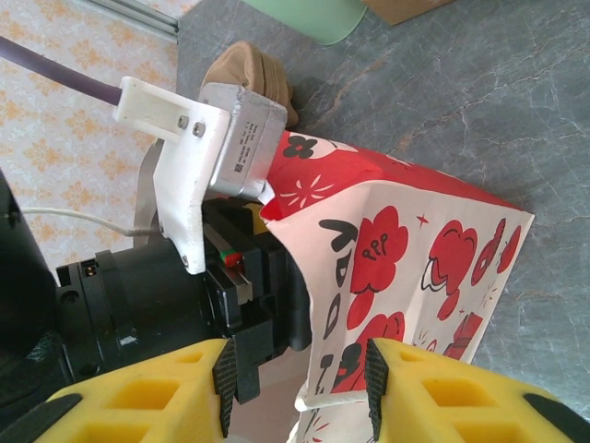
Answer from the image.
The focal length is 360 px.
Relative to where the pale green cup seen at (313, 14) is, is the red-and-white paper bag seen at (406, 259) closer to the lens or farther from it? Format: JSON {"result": "closer"}
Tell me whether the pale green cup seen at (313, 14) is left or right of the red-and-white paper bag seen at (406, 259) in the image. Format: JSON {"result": "left"}
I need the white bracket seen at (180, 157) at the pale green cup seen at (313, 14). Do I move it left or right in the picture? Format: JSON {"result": "right"}
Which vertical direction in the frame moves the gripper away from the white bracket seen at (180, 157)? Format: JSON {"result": "down"}
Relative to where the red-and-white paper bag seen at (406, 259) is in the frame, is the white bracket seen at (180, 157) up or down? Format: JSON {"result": "up"}
